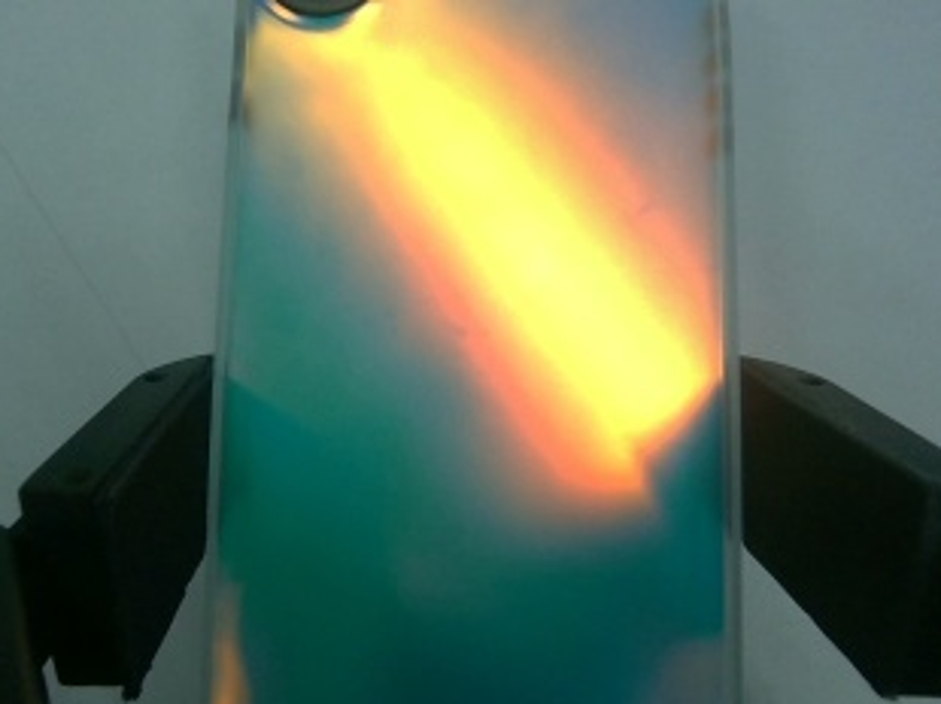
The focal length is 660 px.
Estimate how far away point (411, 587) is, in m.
0.078
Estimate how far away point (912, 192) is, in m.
0.133
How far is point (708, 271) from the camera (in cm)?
8.3
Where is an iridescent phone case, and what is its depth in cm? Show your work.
Position in the image: (468, 553)
Edges: (223, 364), (726, 364)
Size in pixels = 726 − 223 = 503 px
Real size ≈ 6.3 cm
Distance from the camera = focal length × real size ÷ size in pixels = 660 × 6.3 ÷ 503 = 8.3 cm
